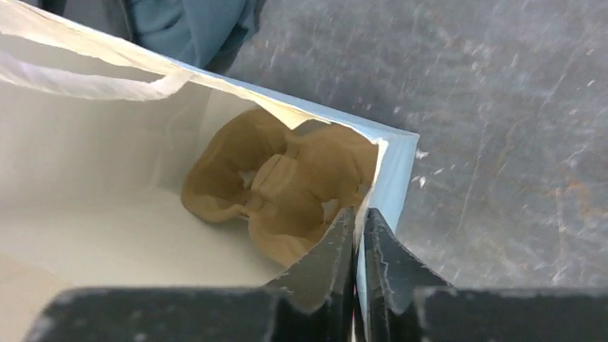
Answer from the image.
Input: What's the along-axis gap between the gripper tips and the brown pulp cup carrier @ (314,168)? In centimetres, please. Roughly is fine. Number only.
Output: 11
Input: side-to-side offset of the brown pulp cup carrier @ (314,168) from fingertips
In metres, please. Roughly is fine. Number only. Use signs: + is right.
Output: -0.03
